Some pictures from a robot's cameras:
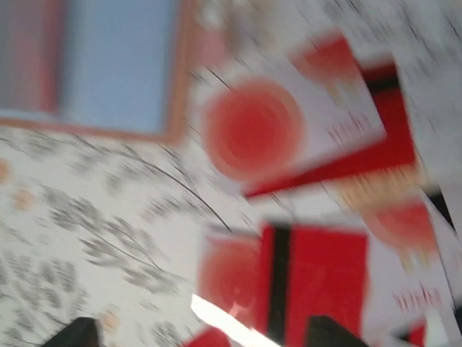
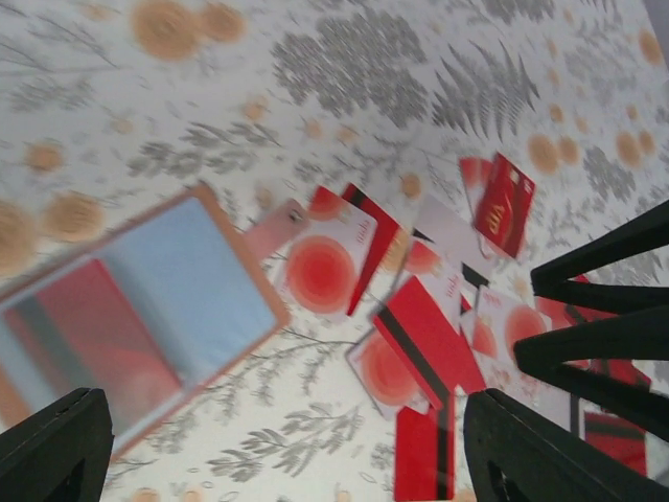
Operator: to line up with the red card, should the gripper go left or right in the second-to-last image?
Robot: Right.
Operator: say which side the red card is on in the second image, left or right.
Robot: Right.
